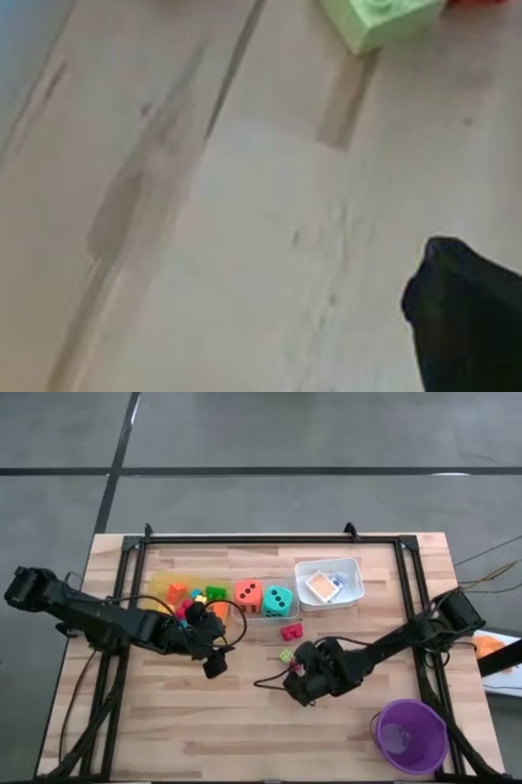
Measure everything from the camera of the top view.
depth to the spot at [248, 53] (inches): 11
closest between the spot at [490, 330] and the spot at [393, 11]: spot at [490, 330]
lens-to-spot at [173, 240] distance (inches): 10
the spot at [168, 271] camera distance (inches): 10
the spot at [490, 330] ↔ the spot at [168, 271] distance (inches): 7
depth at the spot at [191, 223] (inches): 10
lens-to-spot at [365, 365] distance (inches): 10
